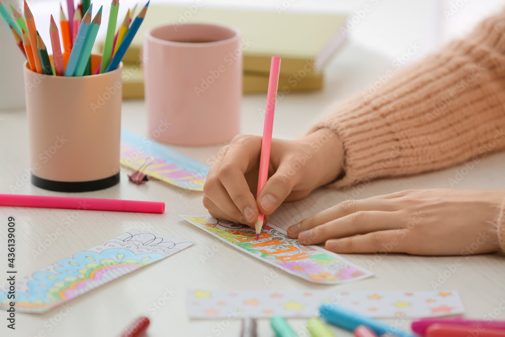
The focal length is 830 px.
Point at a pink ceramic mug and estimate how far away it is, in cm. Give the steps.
Position in the image: (192, 84)
Endpoints: (191, 24), (194, 144)
Size in the image = √((194 - 191)² + (144 - 24)²) = 120 px
True size ≈ 11.7 cm
Depth = focal length · true size / size in the image = 830 · 11.7 / 120 = 80.9 cm
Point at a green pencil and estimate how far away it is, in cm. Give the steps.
Position in the image: (88, 44)
Endpoints: (78, 76), (101, 6)
Size in the image = √((101 - 78)² + (76 - 6)²) = 74 px
True size ≈ 5.8 cm
Depth = focal length · true size / size in the image = 830 · 5.8 / 74 = 65.1 cm
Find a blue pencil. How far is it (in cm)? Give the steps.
Position in the image: (79, 44)
Endpoints: (67, 76), (92, 3)
Size in the image = √((92 - 67)² + (76 - 3)²) = 77 px
True size ≈ 6.0 cm
Depth = focal length · true size / size in the image = 830 · 6.0 / 77 = 64.7 cm
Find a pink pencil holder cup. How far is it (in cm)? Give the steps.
Position in the image: (74, 130)
Endpoints: (75, 191), (92, 56)
Size in the image = √((92 - 75)² + (191 - 56)²) = 136 px
True size ≈ 11.4 cm
Depth = focal length · true size / size in the image = 830 · 11.4 / 136 = 69.6 cm
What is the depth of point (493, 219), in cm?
63.0
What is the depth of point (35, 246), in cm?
61.7
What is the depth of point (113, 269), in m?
0.593
